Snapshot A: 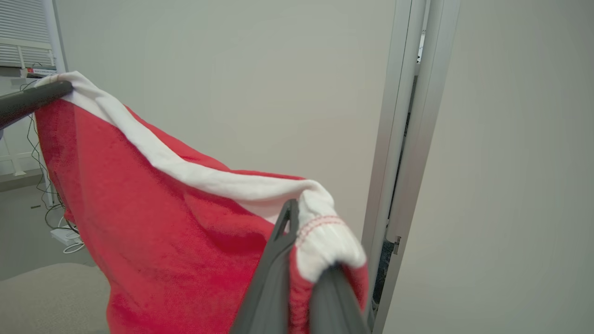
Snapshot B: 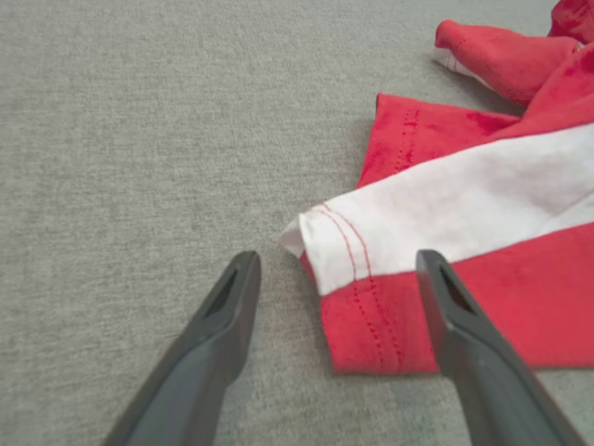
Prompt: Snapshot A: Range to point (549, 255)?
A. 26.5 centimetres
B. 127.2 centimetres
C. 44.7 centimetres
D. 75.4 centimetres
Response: A

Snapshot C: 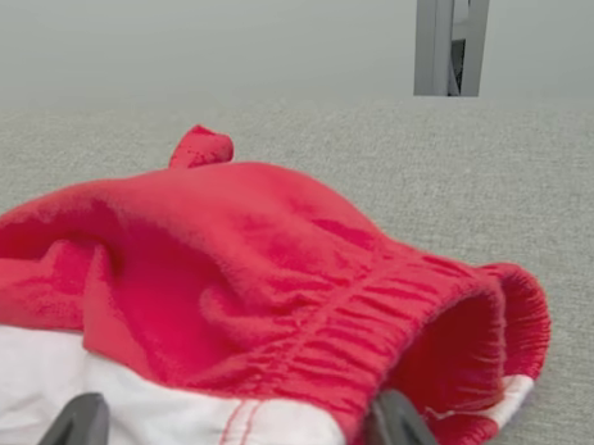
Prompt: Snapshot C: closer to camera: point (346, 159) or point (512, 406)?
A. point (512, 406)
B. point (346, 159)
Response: A

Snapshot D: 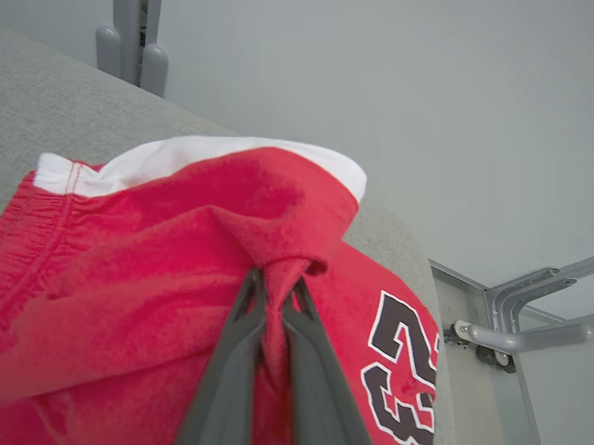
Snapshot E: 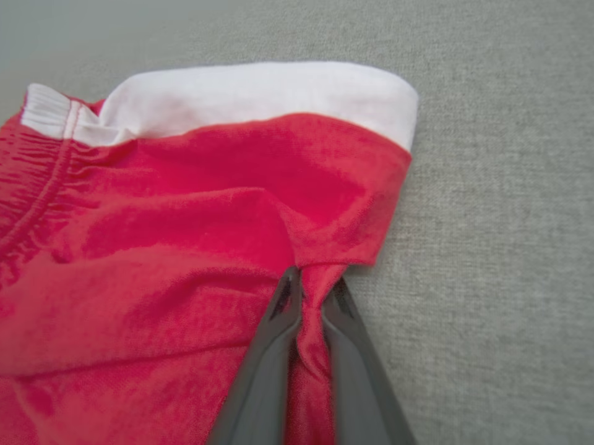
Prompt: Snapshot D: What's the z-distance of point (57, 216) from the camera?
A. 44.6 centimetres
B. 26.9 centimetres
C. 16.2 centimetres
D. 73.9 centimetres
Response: C

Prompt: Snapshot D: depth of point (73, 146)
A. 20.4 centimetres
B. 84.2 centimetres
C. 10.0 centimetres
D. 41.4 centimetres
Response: A

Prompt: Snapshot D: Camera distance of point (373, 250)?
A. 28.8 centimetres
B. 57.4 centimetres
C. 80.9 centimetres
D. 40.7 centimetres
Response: A

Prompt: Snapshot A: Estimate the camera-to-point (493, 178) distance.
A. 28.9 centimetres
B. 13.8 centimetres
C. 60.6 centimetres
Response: A

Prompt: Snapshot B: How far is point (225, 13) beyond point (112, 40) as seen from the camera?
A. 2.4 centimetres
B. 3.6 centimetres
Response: B

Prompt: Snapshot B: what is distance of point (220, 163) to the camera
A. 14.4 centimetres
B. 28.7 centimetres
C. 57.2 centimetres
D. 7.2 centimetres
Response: A

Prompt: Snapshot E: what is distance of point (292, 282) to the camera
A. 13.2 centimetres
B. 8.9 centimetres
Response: B

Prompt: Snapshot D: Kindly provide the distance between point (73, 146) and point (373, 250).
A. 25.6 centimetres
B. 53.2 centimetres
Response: A

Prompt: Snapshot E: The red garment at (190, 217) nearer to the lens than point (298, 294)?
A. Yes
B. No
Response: B

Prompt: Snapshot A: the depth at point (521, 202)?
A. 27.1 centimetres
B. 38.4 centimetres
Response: A

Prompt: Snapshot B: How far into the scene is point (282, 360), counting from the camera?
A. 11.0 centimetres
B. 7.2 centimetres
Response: A

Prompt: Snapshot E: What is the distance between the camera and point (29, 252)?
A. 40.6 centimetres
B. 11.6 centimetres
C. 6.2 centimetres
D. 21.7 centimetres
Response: B

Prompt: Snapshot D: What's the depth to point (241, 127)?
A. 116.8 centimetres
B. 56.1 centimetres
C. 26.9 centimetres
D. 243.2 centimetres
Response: B

